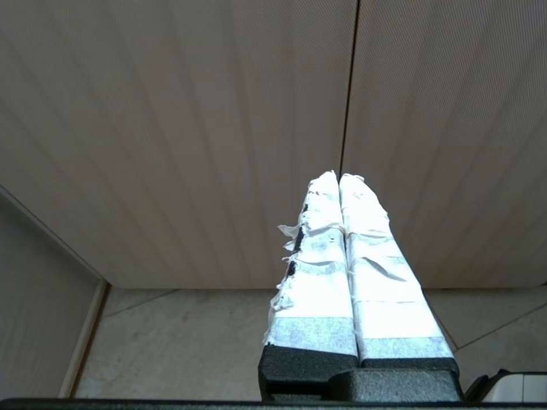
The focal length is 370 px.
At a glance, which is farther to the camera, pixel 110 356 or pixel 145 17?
pixel 110 356

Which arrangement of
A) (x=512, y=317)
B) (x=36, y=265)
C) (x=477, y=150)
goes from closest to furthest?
(x=477, y=150)
(x=36, y=265)
(x=512, y=317)

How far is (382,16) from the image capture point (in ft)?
0.905

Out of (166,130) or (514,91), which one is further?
(166,130)

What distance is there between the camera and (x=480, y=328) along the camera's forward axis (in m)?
0.690

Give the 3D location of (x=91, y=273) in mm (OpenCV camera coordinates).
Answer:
(-357, 135, 758)

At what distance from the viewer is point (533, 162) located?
1.295ft

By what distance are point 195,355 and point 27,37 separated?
1.912ft

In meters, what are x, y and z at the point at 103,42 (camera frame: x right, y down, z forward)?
(-0.138, -0.133, 0.315)

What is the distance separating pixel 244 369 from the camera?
2.268ft

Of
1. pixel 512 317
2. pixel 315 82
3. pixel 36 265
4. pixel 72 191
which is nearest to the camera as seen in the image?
pixel 315 82

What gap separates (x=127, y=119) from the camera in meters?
0.384

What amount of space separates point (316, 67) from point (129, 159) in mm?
242

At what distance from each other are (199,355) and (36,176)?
0.428 meters

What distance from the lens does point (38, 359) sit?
620 millimetres

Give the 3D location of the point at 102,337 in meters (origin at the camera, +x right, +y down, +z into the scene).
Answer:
(-0.332, 0.260, 0.749)

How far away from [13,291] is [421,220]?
0.605 metres

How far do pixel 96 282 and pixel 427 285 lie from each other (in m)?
0.657

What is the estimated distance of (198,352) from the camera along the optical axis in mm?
717

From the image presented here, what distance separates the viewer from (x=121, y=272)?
70.6 centimetres

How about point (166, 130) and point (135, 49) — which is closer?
point (135, 49)

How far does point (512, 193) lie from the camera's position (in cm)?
44.4

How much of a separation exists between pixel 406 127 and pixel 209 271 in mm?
454
